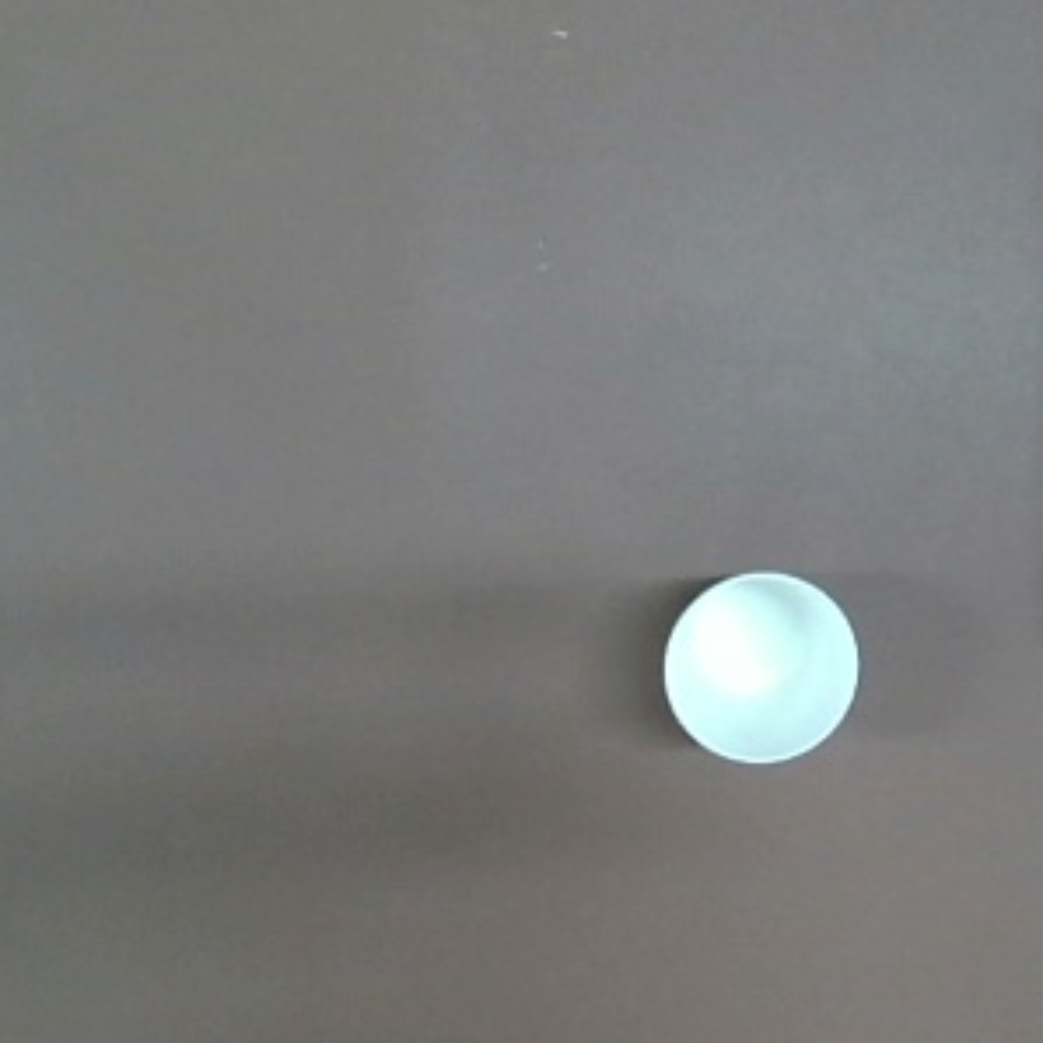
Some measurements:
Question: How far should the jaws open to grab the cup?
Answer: 3.3 in or so.

